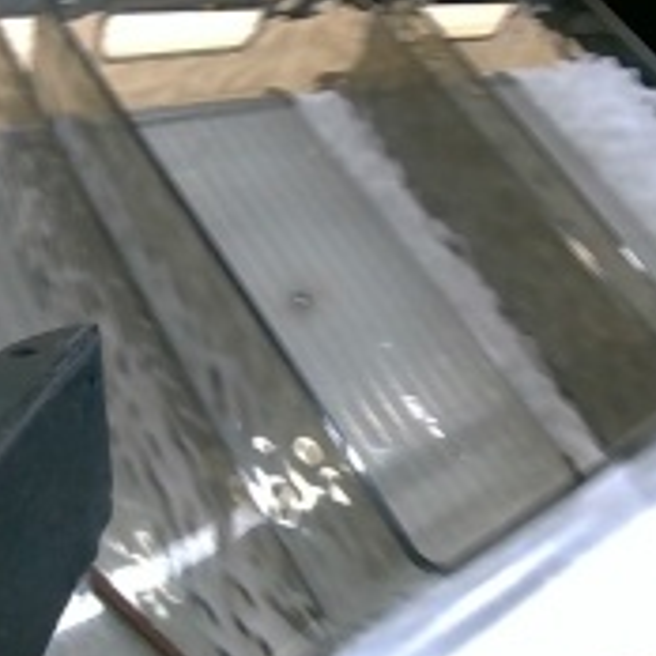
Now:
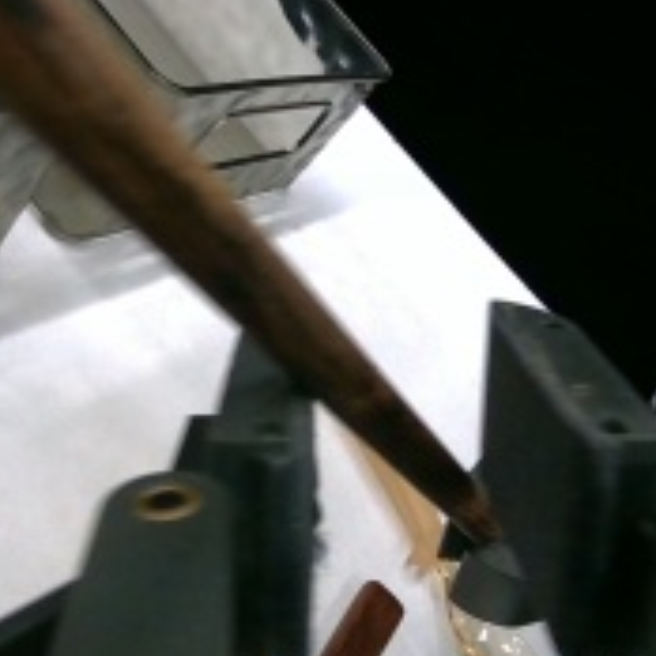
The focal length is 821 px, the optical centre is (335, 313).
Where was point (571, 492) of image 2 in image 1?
on the gripper
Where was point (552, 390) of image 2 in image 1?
on the gripper
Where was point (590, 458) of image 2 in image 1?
on the gripper
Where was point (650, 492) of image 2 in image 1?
on the gripper
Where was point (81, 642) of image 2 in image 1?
on the gripper
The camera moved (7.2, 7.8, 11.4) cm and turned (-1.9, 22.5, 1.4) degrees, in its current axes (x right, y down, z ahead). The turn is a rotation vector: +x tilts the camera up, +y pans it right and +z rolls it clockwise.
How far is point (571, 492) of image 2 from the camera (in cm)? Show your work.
In image 1: it moves with the camera, so can't triangulate
Estimated depth: about 7.8 cm
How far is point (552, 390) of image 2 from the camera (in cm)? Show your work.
In image 1: it moves with the camera, so can't triangulate
Estimated depth: about 8.4 cm
